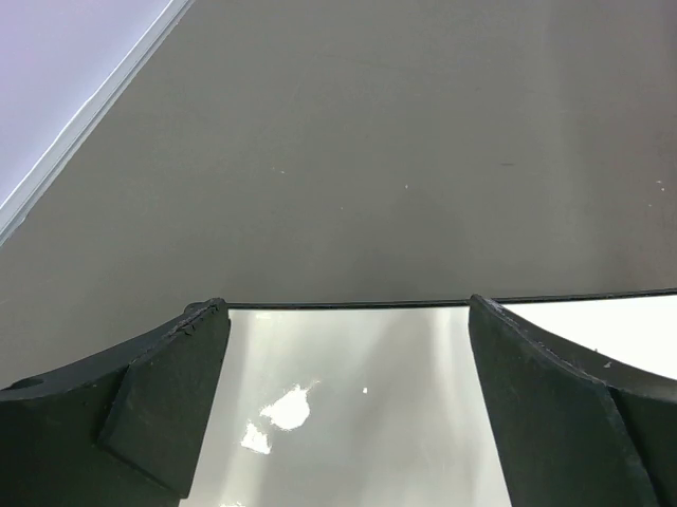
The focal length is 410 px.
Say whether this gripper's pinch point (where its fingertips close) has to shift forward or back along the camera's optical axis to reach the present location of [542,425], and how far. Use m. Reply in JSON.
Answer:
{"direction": "back", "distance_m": 0.058}

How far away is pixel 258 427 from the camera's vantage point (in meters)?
0.16

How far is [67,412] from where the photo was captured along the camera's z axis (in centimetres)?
6.5

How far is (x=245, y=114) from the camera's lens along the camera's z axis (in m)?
0.27

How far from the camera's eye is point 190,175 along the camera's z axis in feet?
0.81

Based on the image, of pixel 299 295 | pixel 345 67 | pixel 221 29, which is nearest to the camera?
pixel 299 295

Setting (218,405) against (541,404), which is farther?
(218,405)

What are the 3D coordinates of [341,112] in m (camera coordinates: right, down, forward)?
(-0.002, -0.092, 0.267)

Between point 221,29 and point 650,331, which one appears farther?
point 221,29

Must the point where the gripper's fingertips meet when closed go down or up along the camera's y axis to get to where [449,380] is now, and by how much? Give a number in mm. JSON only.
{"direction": "down", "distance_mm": 33}

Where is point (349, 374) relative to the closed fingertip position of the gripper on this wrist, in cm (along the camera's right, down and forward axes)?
(0.1, 3.1, 2.3)

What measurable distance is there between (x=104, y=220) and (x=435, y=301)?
0.19m

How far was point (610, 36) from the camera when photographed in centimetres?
29.5

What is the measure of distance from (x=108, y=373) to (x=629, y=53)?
36.0cm

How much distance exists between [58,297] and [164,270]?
0.179 feet

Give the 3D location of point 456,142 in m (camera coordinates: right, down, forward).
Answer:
(0.069, -0.068, 0.251)

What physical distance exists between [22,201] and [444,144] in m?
0.26

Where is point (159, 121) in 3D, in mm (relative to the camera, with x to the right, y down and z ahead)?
(-121, -87, 269)

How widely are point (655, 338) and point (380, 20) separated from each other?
10.93 inches

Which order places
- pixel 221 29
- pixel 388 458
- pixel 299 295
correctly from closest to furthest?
pixel 388 458, pixel 299 295, pixel 221 29

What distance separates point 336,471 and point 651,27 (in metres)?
0.36

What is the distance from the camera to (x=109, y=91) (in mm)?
289

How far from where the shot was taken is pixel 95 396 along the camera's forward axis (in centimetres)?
7.2

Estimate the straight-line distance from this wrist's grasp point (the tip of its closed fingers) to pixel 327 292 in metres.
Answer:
0.06

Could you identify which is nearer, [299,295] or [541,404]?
[541,404]

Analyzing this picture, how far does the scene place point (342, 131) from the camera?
25.9 cm

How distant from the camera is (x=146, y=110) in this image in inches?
10.84
